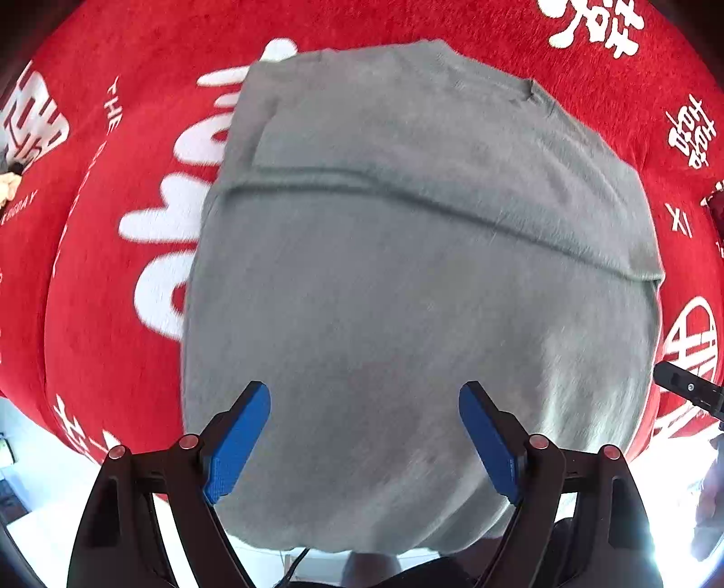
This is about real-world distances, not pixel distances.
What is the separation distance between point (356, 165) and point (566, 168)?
21.0 cm

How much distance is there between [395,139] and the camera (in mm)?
184

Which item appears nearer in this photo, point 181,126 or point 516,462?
point 516,462

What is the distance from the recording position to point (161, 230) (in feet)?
0.603

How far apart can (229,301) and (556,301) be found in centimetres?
23.2

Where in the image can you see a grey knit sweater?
(407,280)

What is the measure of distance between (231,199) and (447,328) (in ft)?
0.564

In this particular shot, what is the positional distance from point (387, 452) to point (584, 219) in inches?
10.10

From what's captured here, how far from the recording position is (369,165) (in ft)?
0.592

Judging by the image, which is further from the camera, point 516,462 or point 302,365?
point 302,365

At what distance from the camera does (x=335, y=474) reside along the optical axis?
0.499 feet

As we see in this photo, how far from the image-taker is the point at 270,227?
0.571 ft

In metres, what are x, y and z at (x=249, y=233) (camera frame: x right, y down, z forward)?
(-0.075, -0.049, 0.173)

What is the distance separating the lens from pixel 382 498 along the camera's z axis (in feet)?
0.496

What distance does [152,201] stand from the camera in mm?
189

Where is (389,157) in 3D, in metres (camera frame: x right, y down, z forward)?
(0.020, -0.107, 0.182)

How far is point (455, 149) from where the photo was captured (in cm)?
18.8

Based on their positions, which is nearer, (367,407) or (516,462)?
(516,462)
